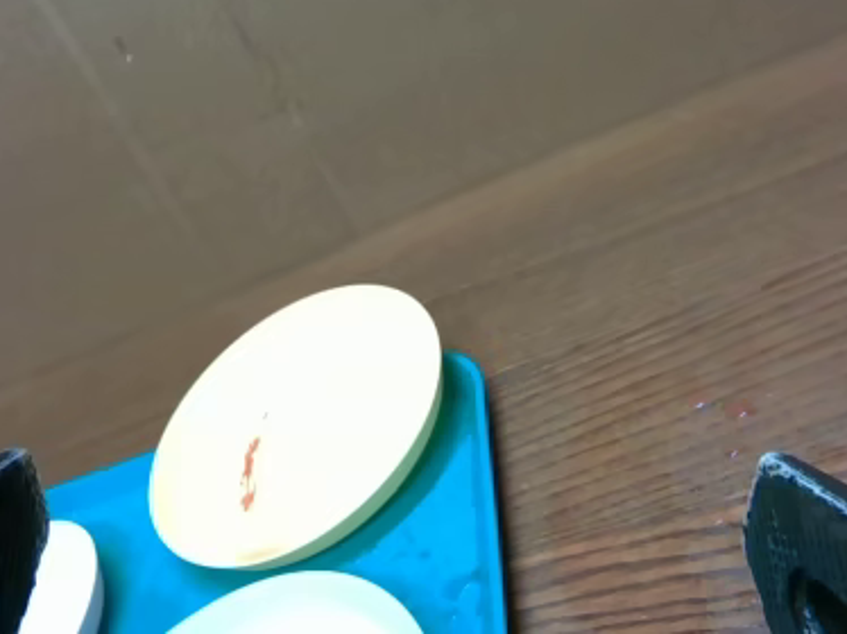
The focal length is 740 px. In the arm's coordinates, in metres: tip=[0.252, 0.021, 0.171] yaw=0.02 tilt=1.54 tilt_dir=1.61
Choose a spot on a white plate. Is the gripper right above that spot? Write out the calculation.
White plate: pixel (300, 426)
Spot straight below the gripper: below the image
Offset right in the image ≈ -0.153 m
Offset up in the image ≈ 0.261 m
Image right, in the arm's axes = (cos(yaw), sin(yaw)) = (cos(0.02), sin(0.02)) = (1.000, 0.020)
Image up, in the arm's axes = (-sin(yaw), cos(yaw)) = (-0.020, 1.000)
Move = offset right × image right + offset up × image up = -0.153 × (1.000, 0.020) + 0.261 × (-0.020, 1.000) = (-0.158, 0.258) m
New position = tip + move = (0.252, 0.021) + (-0.158, 0.258) = (0.094, 0.279) m
Length of the move = √((-0.158)² + 0.258²) = 0.303 m
Lined up (within 0.02 m)? 0.303 ≥ 0.02, so no
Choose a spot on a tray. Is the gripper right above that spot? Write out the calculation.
Tray: pixel (422, 551)
Spot straight below the gripper: below the image
Offset right in the image ≈ -0.080 m
Offset up in the image ≈ 0.154 m
Image right, in the arm's axes = (cos(yaw), sin(yaw)) = (cos(0.02), sin(0.02)) = (1.000, 0.020)
Image up, in the arm's axes = (-sin(yaw), cos(yaw)) = (-0.020, 1.000)
Move = offset right × image right + offset up × image up = -0.080 × (1.000, 0.020) + 0.154 × (-0.020, 1.000) = (-0.083, 0.152) m
New position = tip + move = (0.252, 0.021) + (-0.083, 0.152) = (0.169, 0.173) m
Length of the move = √((-0.083)² + 0.152²) = 0.173 m
Lined up (within 0.02 m)? 0.173 ≥ 0.02, so no
